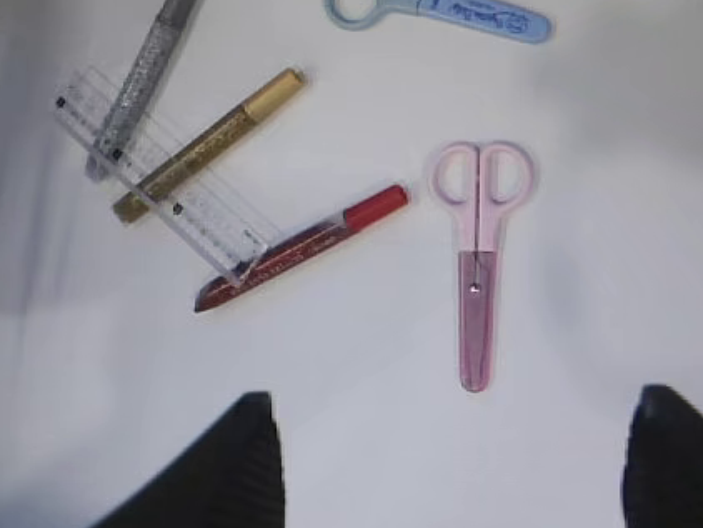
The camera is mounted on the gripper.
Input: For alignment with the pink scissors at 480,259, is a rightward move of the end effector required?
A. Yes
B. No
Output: A. Yes
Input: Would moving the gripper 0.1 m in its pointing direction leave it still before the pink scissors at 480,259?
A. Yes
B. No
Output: A. Yes
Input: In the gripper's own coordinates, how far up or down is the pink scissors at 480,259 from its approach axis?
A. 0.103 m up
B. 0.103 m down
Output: B. 0.103 m down
